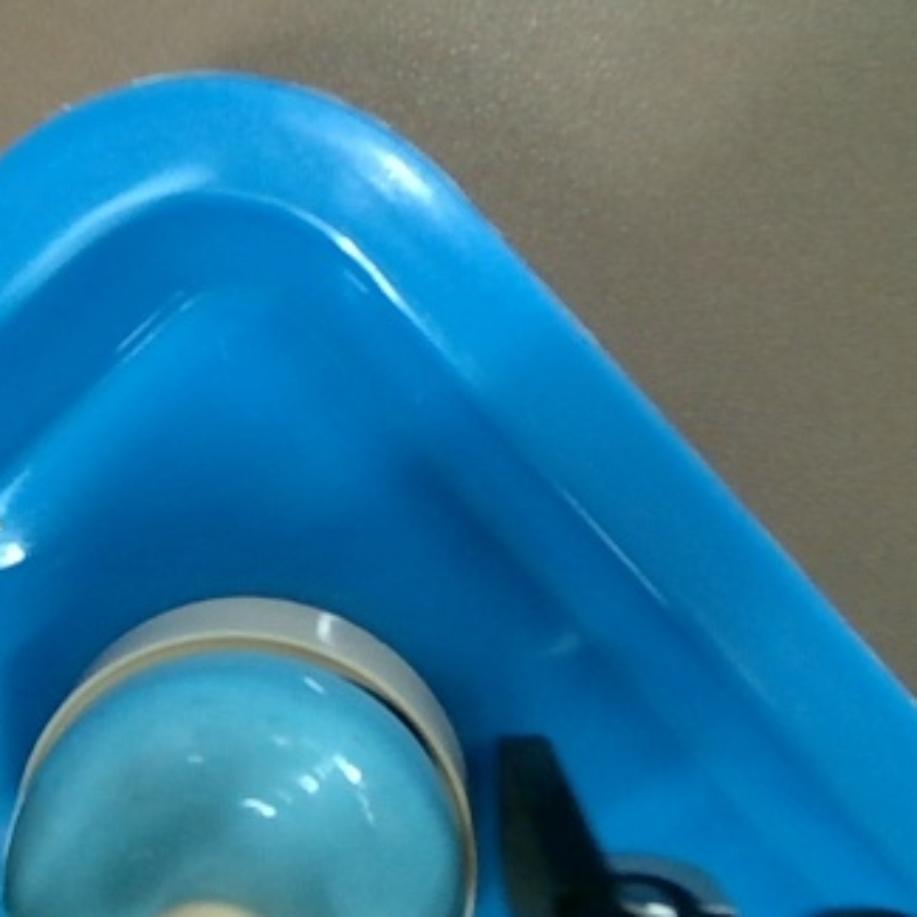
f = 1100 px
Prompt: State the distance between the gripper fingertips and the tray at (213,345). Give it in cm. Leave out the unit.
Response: 6.5

